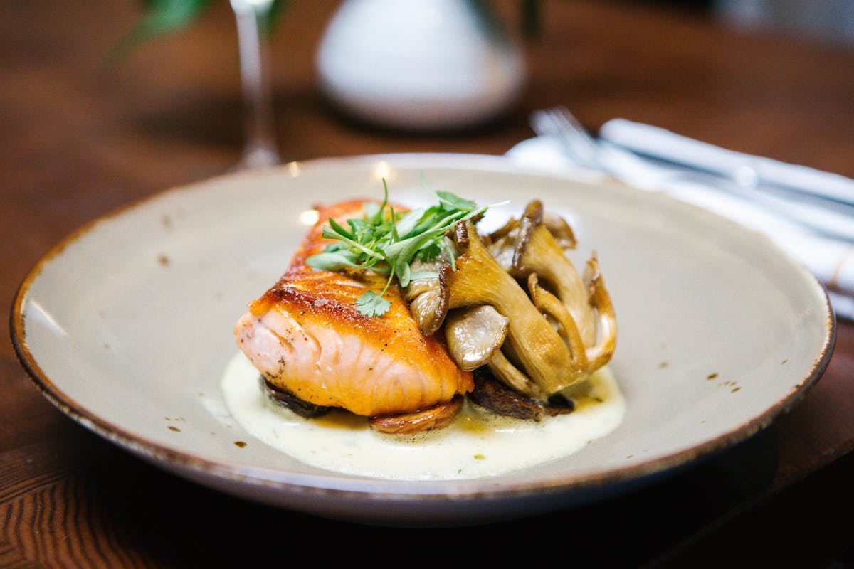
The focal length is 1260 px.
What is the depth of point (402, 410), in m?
0.397
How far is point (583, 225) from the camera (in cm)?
49.7
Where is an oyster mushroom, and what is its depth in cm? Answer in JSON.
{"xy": [512, 305], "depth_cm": 39.8}
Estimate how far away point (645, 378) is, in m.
0.425
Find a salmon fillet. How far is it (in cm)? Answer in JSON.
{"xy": [345, 338], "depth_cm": 39.0}
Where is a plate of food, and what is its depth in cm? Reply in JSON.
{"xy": [418, 338], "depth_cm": 39.3}
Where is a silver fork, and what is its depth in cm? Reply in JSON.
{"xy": [568, 136], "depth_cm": 60.6}
